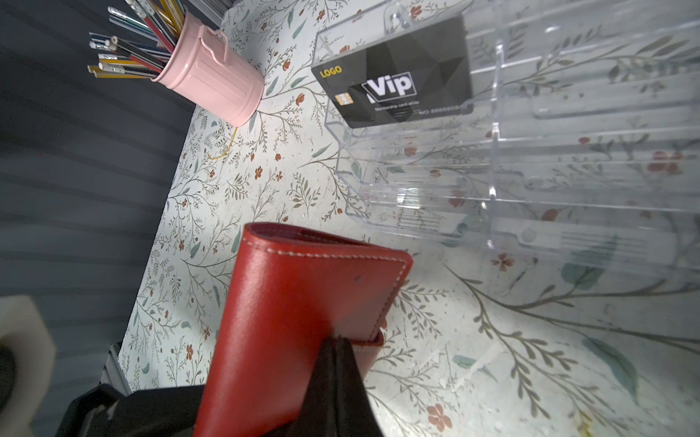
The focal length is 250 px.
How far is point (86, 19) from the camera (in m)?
0.413
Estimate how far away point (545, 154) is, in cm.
15.5
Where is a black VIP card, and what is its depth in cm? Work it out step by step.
Location: (404, 79)
Opposite edges: (332, 101), (467, 61)
Size in the image = √((467 − 332)² + (101 − 61)²) = 141 px
Actual size ≈ 8.3 cm
Distance = focal length × actual size ÷ size in the image = 250 × 8.3 ÷ 141 = 14.7 cm
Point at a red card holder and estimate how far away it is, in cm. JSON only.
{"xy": [314, 287], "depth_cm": 7.8}
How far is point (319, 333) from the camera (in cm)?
8.9
